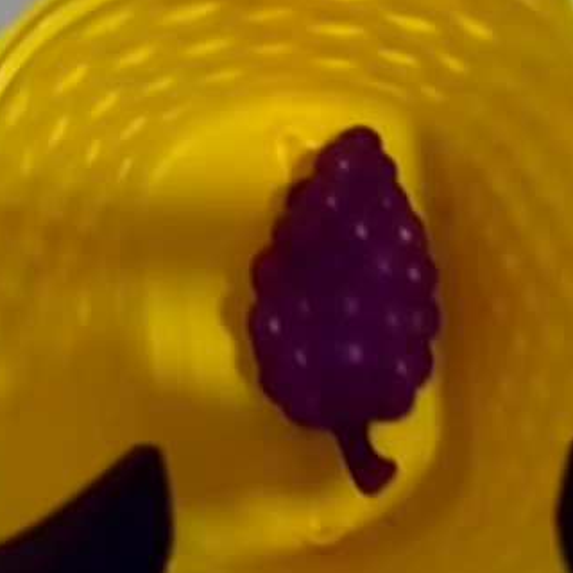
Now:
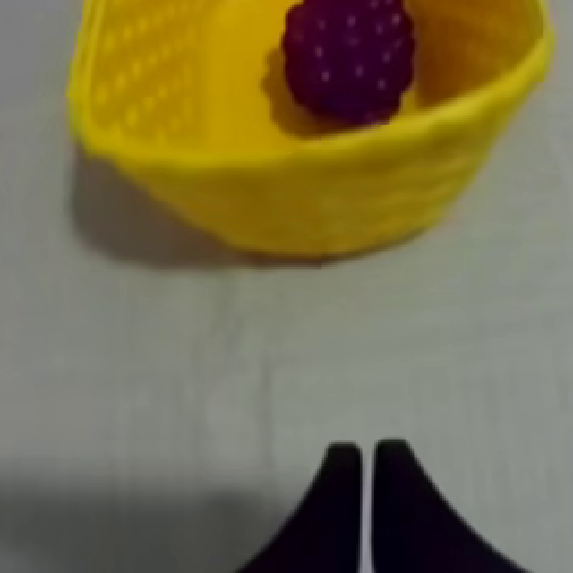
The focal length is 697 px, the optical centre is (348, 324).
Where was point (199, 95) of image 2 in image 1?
[134, 326]
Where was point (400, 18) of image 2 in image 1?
[419, 277]
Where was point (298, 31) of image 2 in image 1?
[268, 309]
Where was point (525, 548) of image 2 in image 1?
out of view
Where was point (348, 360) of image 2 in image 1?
out of view
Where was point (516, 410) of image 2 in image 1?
out of view
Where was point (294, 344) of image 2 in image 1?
out of view
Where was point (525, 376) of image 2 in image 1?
out of view
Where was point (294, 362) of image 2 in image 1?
out of view
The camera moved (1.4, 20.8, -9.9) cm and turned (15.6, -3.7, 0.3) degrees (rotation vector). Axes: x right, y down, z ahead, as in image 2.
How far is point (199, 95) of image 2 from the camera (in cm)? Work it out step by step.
Same point in image 1: (134, 326)
Lens distortion: too large to triangulate
Depth ≈ 37.4 cm
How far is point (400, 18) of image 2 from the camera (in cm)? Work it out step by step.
Same point in image 1: (419, 277)
Lens distortion: too large to triangulate
Depth ≈ 33.5 cm
